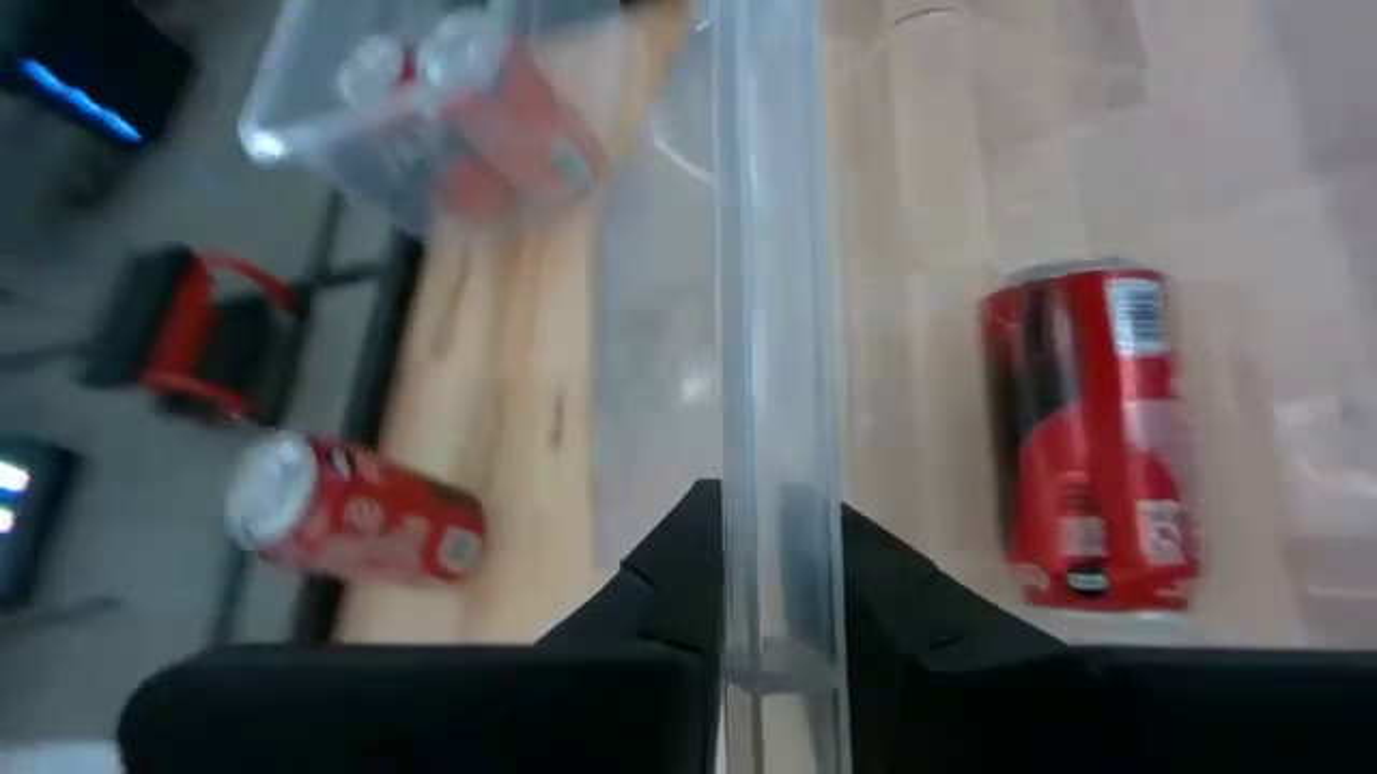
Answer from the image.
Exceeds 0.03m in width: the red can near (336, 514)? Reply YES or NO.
YES.
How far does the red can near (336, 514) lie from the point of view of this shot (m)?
~0.322m.
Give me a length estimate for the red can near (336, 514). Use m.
~0.128m.
